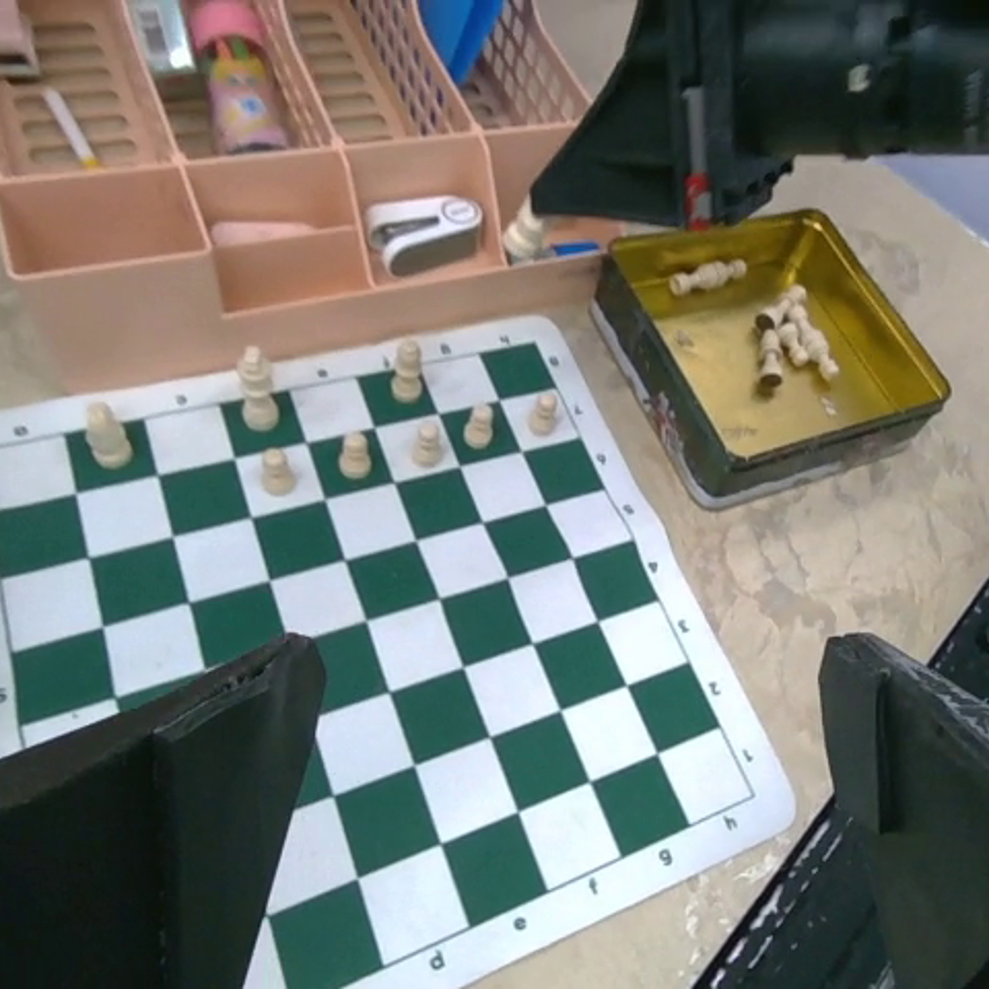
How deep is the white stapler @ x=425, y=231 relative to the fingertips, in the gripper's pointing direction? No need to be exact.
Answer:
372 mm
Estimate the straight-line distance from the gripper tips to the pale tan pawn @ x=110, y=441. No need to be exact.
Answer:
375 mm
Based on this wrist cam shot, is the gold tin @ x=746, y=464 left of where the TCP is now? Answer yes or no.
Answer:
no
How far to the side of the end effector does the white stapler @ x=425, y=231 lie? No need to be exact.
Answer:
108 mm left
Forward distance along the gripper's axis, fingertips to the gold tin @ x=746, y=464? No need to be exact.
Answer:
259 mm
